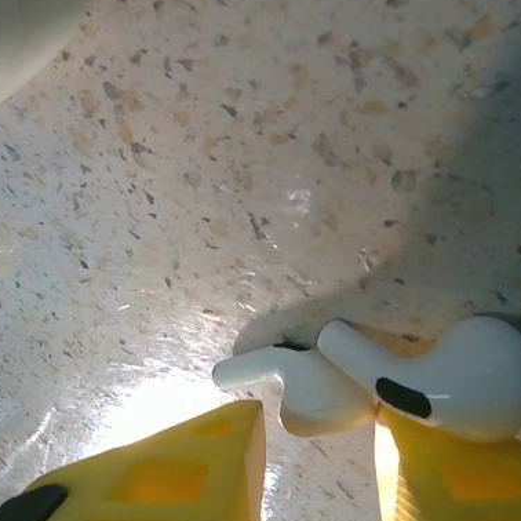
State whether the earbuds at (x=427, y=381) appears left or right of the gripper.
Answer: Right, I think.
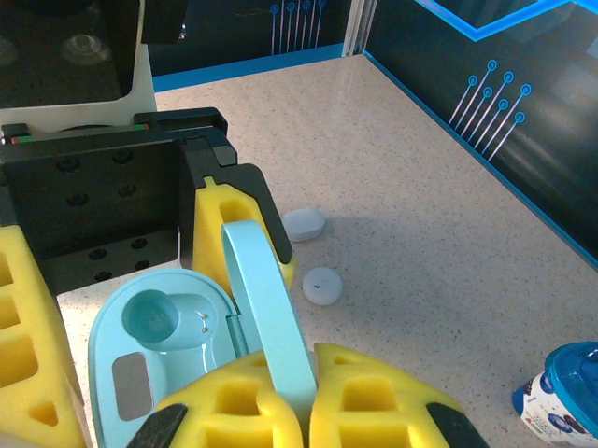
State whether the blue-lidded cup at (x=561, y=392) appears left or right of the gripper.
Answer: Right, I think.
